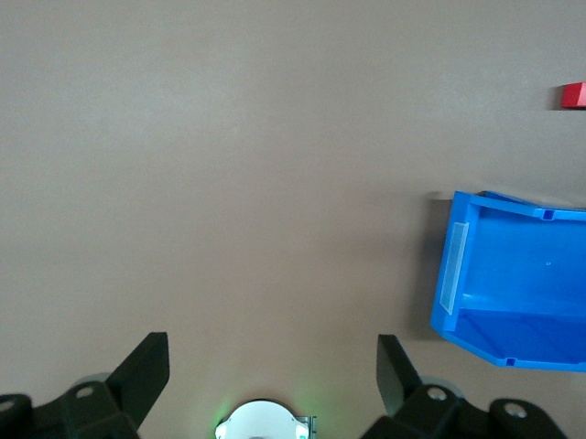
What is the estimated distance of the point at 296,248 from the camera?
24.88 inches

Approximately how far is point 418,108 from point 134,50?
18.44 inches

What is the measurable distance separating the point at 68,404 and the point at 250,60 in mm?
559

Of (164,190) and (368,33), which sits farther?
(164,190)

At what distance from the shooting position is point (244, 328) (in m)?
0.670

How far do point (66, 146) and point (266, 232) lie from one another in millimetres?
373

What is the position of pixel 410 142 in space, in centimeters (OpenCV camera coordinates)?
(19.0, -13.5, 58.6)

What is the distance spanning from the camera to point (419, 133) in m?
0.583

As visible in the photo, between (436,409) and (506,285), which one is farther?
(506,285)

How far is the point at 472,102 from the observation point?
0.570 meters

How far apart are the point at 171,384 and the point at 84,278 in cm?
26.7

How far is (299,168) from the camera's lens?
1.970ft

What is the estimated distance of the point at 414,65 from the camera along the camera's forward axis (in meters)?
0.559

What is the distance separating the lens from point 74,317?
67.4 centimetres

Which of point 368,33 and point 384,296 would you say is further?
point 384,296

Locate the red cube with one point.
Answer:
[573,95]

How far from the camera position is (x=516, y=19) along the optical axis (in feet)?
1.775

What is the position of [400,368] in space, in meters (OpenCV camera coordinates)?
(0.036, 0.050, 0.122)
